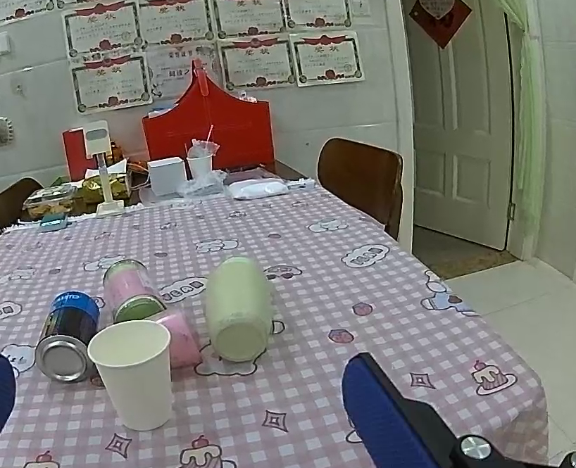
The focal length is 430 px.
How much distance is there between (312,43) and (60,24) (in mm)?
944

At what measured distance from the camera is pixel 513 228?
232.7 centimetres

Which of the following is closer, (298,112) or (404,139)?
(298,112)

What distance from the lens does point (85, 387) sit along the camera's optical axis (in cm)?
41.3

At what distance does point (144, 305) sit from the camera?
1.548 ft

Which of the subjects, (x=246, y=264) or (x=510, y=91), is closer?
(x=246, y=264)

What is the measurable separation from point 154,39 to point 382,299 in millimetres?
1274

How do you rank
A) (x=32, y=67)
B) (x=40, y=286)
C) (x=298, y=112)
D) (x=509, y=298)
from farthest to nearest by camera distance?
(x=509, y=298) > (x=298, y=112) > (x=32, y=67) > (x=40, y=286)

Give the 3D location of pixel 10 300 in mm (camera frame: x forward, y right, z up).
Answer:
(596, -443, -110)

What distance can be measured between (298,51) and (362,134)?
1.381ft

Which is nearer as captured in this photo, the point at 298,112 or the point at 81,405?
the point at 81,405

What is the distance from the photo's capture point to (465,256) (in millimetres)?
2402

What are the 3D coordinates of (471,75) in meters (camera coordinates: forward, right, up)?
(2.229, 1.097, 0.876)

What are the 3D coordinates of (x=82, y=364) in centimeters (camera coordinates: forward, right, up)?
(40.9, -21.2, -14.1)

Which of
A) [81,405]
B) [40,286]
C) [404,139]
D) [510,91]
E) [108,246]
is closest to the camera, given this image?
[81,405]

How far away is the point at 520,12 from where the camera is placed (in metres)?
1.76

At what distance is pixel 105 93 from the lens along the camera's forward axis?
140.5 cm

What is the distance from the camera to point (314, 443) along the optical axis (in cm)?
34.7

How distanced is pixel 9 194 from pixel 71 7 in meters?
0.73

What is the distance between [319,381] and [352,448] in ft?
0.32

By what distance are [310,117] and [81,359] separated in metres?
1.41

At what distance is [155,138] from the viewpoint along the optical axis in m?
1.33

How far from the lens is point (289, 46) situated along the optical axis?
1543mm
